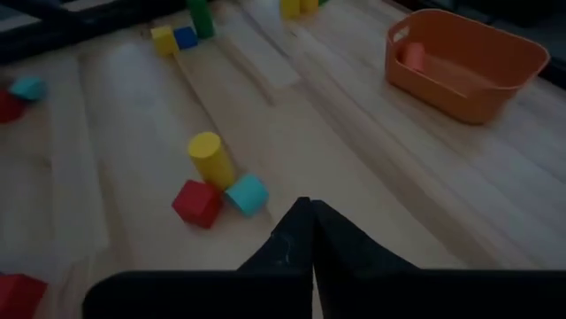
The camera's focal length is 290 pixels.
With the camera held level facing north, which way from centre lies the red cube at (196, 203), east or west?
west

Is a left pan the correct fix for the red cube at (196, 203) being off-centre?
yes

